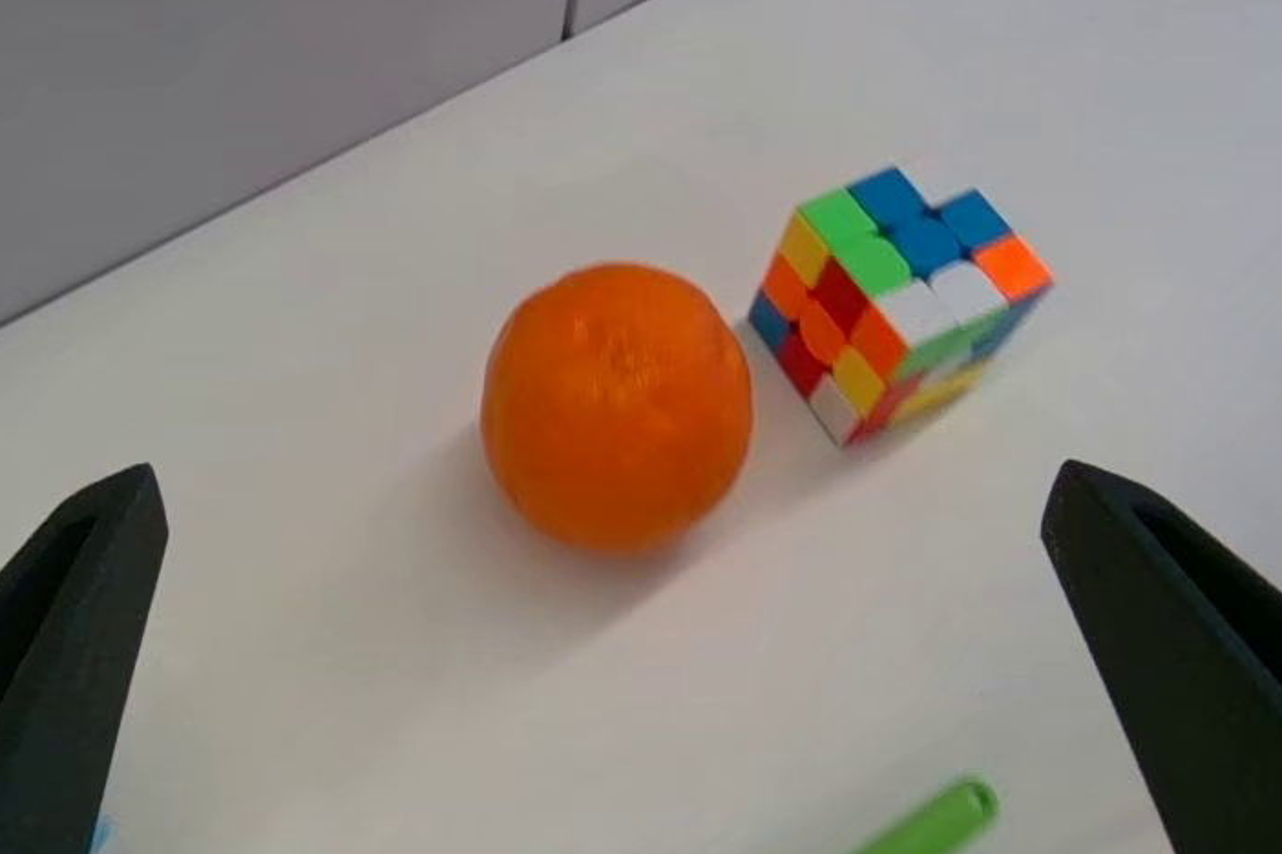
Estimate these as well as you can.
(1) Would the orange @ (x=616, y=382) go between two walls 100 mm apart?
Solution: Yes
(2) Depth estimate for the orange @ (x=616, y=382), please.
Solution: 30 cm
